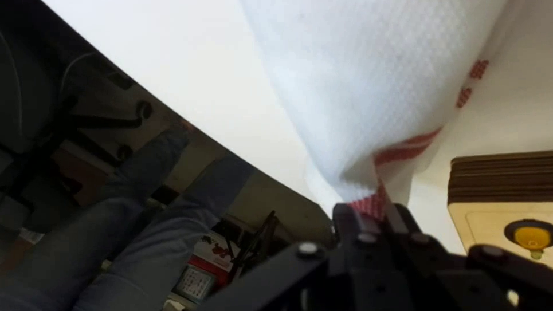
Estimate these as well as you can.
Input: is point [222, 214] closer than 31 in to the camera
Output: Nope
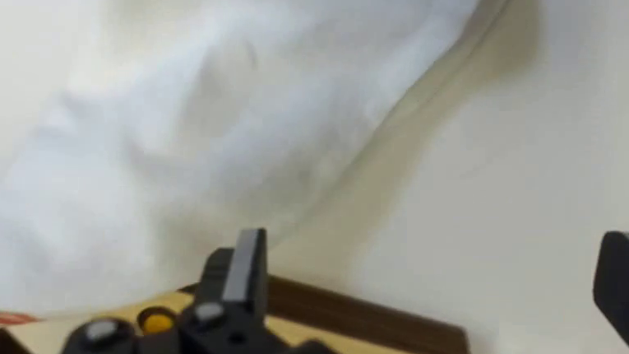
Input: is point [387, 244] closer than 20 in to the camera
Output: Yep
